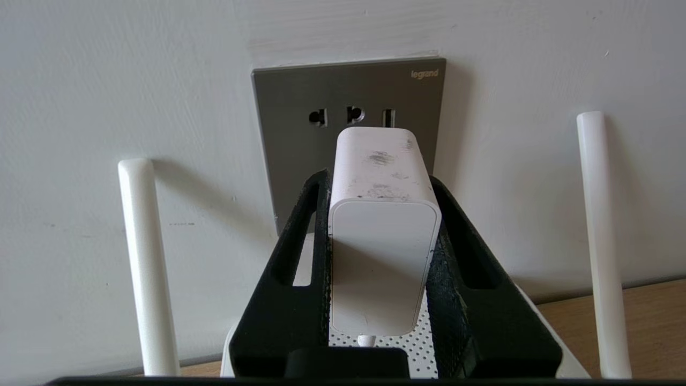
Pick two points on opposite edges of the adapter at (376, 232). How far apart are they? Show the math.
Real size ≈ 3.0 cm
Edges: (329, 232), (438, 232)
Apparent size = 438 - 329 = 109 px
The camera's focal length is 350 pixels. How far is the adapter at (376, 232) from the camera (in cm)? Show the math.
Depth = focal length * real size / apparent size = 350 * 3.0 / 109 = 9.6 cm
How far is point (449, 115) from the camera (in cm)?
18.2
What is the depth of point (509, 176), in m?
0.212
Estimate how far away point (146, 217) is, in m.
0.161
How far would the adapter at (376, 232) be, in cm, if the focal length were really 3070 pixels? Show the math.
Depth = focal length * real size / apparent size = 3070 * 3.0 / 109 = 84.5 cm
